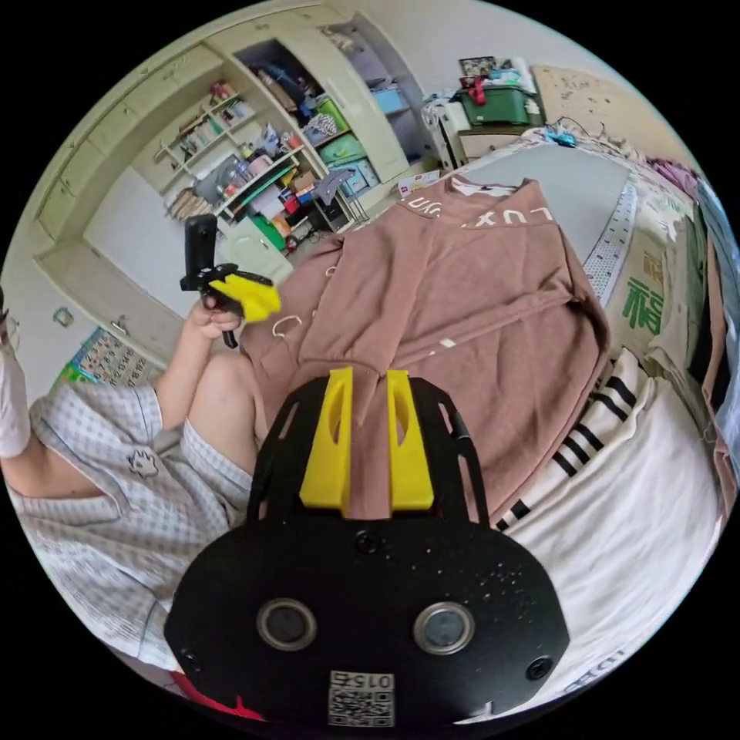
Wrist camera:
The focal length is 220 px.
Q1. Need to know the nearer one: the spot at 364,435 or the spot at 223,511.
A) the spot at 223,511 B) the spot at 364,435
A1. B)

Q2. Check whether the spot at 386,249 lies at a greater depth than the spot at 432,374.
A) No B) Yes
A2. B)

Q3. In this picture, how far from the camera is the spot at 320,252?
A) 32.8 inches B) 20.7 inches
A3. B)

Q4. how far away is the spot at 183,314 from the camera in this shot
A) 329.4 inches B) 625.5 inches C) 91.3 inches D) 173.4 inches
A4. C)

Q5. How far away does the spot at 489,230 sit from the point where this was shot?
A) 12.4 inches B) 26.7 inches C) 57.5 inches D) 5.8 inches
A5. A)

